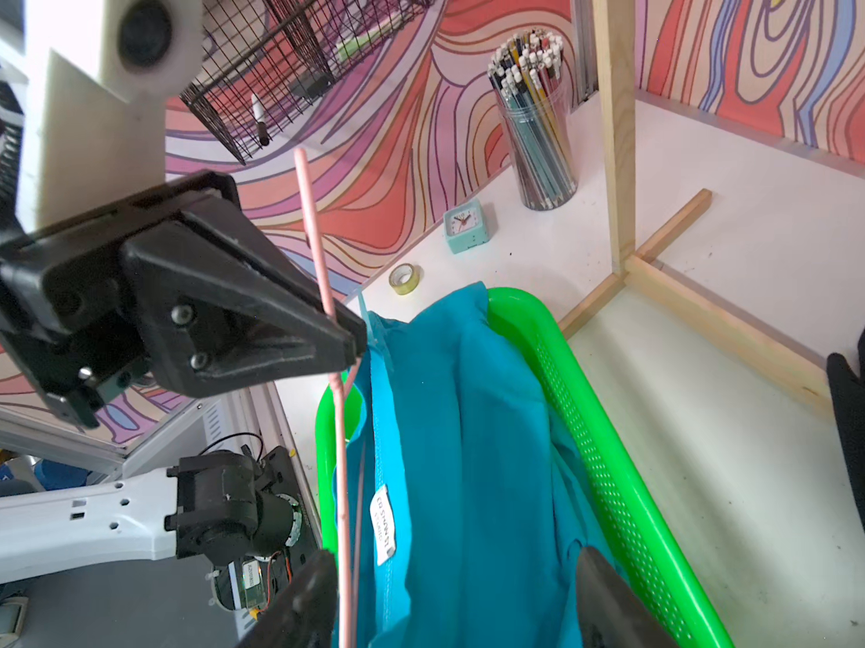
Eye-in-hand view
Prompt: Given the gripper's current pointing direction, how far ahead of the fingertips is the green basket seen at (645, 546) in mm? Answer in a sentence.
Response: Only counting the approach direction, the green basket seen at (645, 546) is forward of the fingertip plane by 128 mm.

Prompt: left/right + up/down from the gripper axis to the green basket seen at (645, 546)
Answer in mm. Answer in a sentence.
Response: In gripper coordinates, pointing the fingers straight at the green basket seen at (645, 546) calls for a shift of 127 mm to the right and 154 mm down.

